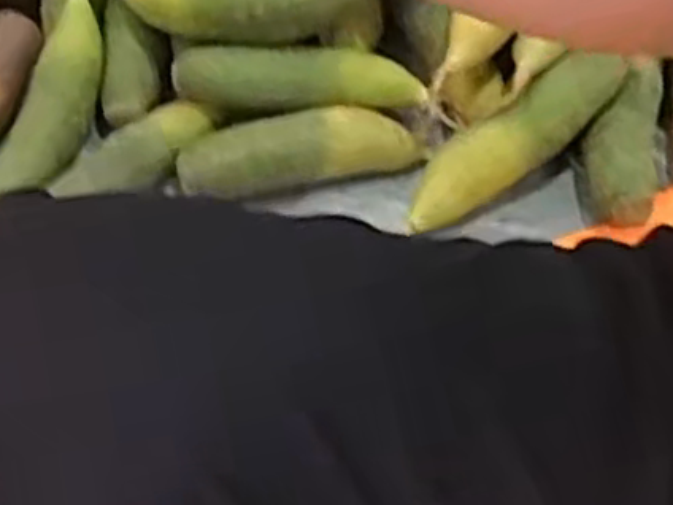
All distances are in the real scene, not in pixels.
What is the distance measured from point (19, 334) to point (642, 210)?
56.0 centimetres

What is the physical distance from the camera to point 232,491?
378 millimetres

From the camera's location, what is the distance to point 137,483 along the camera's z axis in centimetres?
38.3

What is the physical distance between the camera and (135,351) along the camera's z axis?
1.248 feet

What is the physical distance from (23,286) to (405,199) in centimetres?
51.5

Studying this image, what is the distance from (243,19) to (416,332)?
0.474 metres

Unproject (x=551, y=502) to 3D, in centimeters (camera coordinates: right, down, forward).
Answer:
(7.4, 8.6, 36.9)

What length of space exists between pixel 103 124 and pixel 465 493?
583mm

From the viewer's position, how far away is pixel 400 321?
15.17 inches

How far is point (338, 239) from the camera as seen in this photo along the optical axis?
38.1cm

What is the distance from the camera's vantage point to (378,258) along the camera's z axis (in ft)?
1.270

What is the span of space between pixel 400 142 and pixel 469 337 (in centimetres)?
47.5

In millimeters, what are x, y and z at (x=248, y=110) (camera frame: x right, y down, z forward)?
(-72, -116, 845)

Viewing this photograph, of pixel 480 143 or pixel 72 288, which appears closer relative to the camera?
pixel 72 288

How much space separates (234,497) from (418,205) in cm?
47.9

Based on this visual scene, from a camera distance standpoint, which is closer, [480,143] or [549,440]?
[549,440]

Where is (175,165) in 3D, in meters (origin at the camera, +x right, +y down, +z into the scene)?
(-0.129, -0.069, 0.824)

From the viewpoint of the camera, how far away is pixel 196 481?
1.251 ft

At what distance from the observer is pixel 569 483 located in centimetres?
37.0

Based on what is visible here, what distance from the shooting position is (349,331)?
383mm

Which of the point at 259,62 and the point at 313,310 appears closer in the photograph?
the point at 313,310
